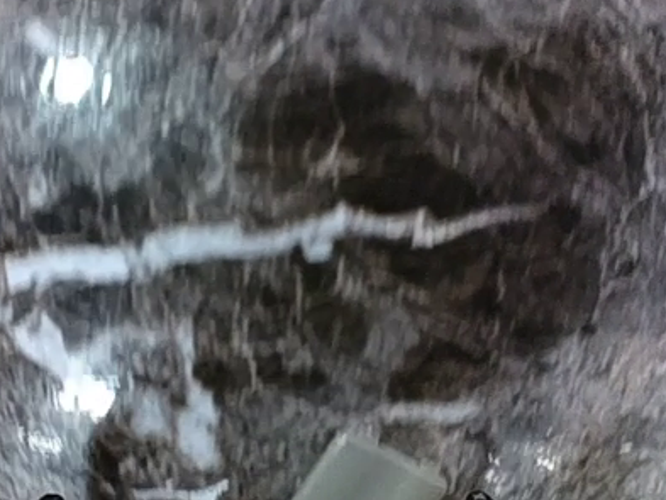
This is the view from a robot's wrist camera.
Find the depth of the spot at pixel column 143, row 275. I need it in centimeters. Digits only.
9.3
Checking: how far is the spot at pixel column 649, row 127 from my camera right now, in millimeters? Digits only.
92
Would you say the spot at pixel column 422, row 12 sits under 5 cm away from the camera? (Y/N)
N
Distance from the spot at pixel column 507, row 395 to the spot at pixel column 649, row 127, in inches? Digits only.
2.1
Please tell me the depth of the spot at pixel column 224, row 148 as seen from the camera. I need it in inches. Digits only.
3.6
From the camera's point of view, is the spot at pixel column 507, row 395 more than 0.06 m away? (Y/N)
Y
